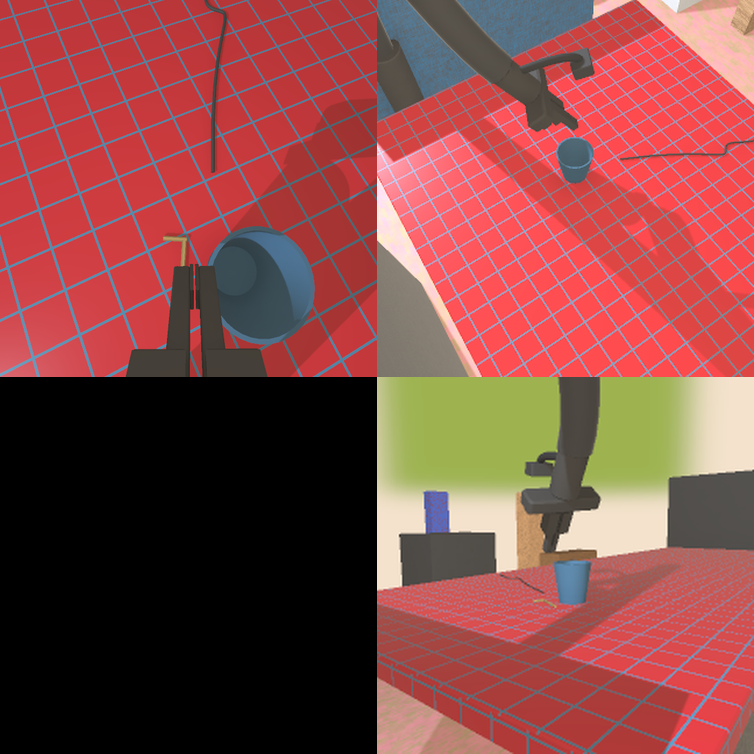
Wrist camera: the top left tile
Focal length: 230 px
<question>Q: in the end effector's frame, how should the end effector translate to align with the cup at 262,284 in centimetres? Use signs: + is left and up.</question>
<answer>-6.3, -6.7</answer>
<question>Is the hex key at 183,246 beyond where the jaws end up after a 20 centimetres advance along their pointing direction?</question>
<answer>No.</answer>
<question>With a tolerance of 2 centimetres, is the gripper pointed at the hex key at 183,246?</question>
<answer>No.</answer>
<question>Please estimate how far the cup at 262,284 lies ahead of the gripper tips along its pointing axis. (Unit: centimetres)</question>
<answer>5.7</answer>
